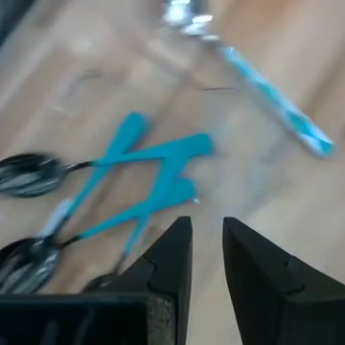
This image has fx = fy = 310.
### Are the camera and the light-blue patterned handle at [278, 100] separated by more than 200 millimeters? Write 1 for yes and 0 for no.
1

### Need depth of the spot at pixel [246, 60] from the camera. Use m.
~0.260 meters

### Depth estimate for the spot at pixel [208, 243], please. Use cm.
~25.4 centimeters

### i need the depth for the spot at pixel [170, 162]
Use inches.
~9.9 inches

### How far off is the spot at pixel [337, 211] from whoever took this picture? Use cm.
~25.9 centimeters

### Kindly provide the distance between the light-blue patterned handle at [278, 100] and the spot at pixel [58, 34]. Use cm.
~18.5 centimeters

